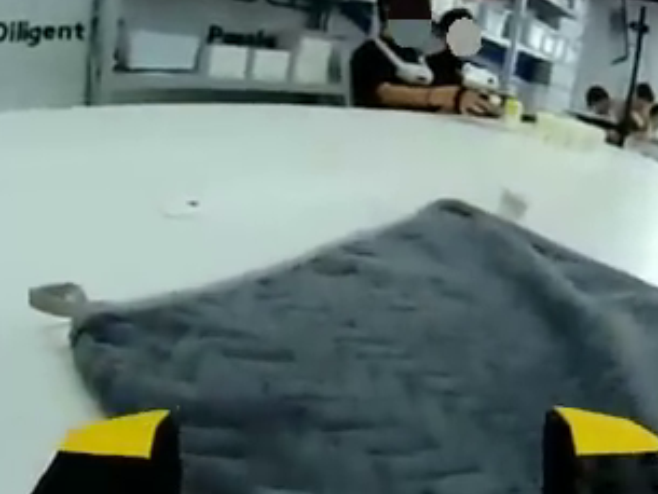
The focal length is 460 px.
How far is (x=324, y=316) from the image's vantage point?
0.24 metres

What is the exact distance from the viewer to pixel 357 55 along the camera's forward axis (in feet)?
5.44

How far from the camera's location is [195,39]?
2160 mm

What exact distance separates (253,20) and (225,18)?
0.644 feet

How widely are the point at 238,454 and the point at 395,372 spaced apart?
8.5 cm

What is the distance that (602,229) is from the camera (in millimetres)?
506

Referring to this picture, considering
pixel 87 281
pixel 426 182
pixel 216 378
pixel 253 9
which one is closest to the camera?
pixel 216 378

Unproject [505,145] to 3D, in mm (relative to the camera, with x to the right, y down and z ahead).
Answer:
(425, -242, 1028)

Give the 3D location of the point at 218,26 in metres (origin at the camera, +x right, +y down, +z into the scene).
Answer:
(-0.679, -1.304, 2.474)

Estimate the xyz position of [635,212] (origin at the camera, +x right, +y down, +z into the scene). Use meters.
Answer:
(0.494, -0.049, 0.622)

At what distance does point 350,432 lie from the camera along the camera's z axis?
168 millimetres

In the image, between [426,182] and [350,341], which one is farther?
[426,182]

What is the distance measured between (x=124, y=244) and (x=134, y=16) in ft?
7.86

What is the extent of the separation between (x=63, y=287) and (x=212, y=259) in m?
0.12

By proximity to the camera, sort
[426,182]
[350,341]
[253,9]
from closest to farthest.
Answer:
[350,341], [426,182], [253,9]

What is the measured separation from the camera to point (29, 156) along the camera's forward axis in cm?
47.8

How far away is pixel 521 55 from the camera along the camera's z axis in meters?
4.13

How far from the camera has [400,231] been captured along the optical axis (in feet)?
1.18

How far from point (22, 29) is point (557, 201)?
2.48 metres

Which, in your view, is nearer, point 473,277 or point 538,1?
point 473,277

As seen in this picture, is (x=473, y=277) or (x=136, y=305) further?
(x=473, y=277)

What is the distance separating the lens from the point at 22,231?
30.3cm

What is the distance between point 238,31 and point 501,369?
110.37 inches
